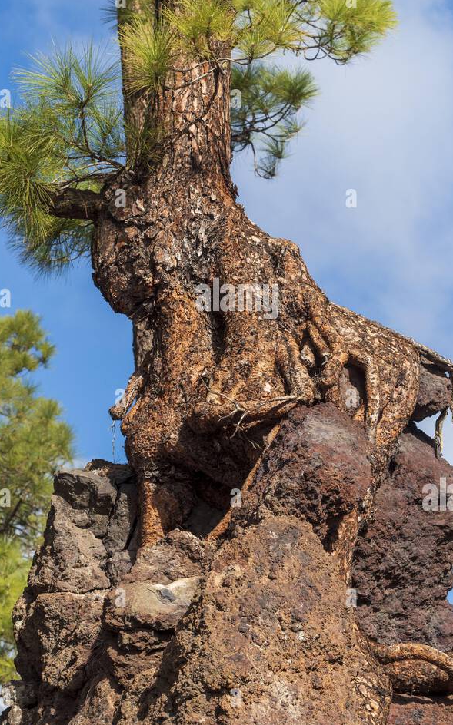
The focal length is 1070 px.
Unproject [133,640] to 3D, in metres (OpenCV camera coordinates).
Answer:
(-0.32, 0.95, 3.67)

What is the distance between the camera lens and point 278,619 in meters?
3.25

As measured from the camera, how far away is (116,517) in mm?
4397

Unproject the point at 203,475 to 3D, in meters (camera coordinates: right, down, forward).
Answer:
(-0.09, 0.46, 4.30)

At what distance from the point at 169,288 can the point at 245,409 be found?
0.74 metres

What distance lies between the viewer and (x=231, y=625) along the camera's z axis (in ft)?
10.5

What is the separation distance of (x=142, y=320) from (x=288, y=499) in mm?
1227

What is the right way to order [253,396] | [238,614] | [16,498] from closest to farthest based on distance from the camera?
1. [238,614]
2. [253,396]
3. [16,498]

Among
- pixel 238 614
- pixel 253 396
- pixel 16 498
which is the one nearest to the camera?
pixel 238 614

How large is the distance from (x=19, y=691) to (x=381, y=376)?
192 centimetres

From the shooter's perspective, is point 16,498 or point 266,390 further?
point 16,498

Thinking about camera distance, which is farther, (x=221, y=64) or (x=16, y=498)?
(x=16, y=498)

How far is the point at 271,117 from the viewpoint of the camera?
646 cm

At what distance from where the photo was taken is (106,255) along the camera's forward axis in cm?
448

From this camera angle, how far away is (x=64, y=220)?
5.23 meters

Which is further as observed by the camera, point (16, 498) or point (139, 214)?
point (16, 498)

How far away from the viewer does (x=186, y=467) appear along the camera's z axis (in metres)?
4.25

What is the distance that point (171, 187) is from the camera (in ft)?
14.6

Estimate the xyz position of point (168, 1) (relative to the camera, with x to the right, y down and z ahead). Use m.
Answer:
(-0.26, -1.61, 4.72)

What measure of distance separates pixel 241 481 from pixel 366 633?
73 centimetres

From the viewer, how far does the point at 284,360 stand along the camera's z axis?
13.3 feet

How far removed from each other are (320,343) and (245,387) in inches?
13.1

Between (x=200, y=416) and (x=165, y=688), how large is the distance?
1073mm
